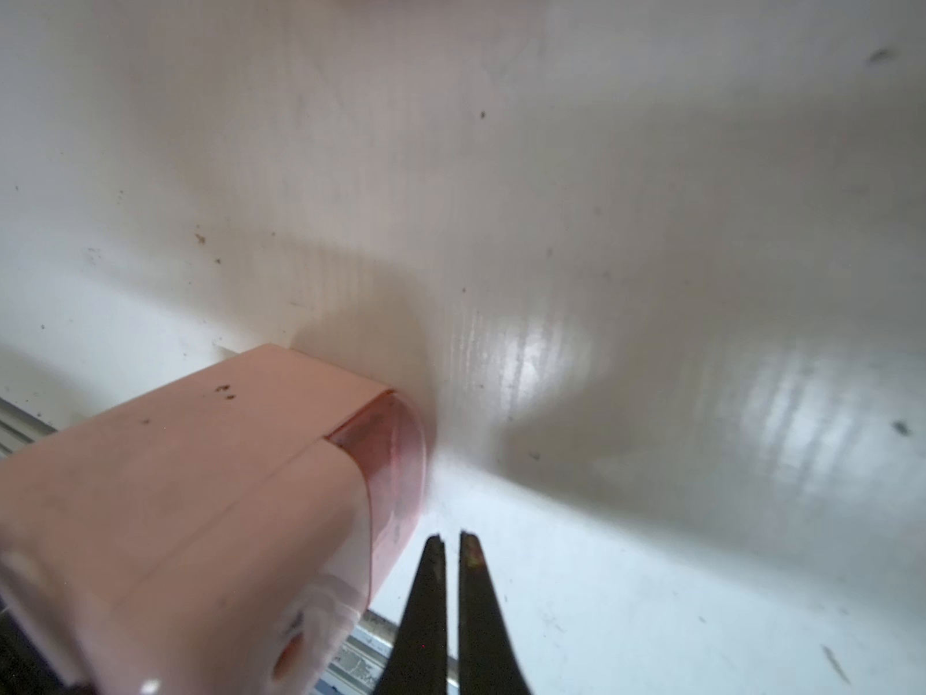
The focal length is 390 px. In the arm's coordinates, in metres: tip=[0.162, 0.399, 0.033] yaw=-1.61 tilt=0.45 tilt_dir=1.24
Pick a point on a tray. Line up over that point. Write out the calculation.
Tray: at (388, 445)
Spot straight below the gripper: (487, 496)
Offset right in the image ≈ -0.023 m
Offset up in the image ≈ 0.021 m
Image right, in the arm's axes = (cos(yaw), sin(yaw)) = (cos(-1.61), sin(-1.61)) = (-0.039, -0.999)
Image up, in the arm's axes = (-sin(yaw), cos(yaw)) = (0.999, -0.039)
Move = offset right * image right + offset up * image up = -0.023 * (-0.039, -0.999) + 0.021 * (0.999, -0.039) = (0.022, 0.022) m
Target = tip + move = (0.162, 0.399) + (0.022, 0.022) = (0.184, 0.421) m
Length of the move = sqrt(0.022^2 + 0.022^2) = 0.031 m
Lined up to begin with (within 0.02 m)? 0.031 >= 0.02, so no
